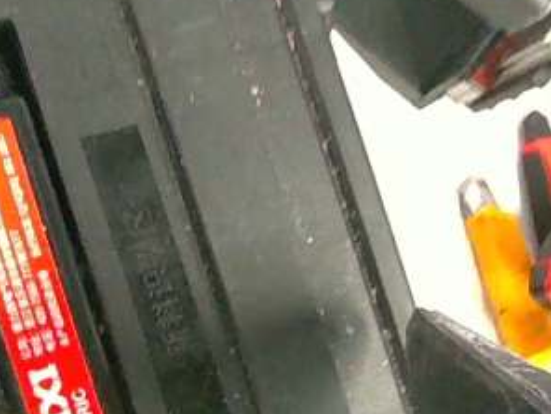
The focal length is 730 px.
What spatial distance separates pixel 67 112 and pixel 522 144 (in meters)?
0.353

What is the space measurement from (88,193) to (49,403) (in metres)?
0.044

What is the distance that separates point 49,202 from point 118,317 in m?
0.028

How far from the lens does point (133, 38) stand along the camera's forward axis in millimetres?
159

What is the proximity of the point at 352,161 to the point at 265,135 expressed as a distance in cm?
2.1

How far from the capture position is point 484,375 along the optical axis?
0.372 feet

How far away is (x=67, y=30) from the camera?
154 millimetres

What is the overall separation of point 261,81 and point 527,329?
0.981 ft

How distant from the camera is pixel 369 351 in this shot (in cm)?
16.8

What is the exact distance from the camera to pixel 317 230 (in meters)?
0.166

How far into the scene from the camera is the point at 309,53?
167 mm

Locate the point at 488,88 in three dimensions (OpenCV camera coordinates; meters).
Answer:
(0.065, -0.036, 0.237)

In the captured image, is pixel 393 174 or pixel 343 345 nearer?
pixel 343 345

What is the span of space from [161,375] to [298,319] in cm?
3.3

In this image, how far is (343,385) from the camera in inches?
6.47

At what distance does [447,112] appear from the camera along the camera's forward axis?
0.435 m

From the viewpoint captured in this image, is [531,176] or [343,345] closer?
[343,345]

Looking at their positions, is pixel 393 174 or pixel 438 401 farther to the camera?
pixel 393 174

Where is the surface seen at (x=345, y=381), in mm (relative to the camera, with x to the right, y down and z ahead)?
(15, 39, 165)

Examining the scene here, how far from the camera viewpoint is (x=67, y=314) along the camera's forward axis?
0.477 ft

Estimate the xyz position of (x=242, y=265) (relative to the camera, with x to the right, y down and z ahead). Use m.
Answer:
(-0.007, 0.013, 0.159)
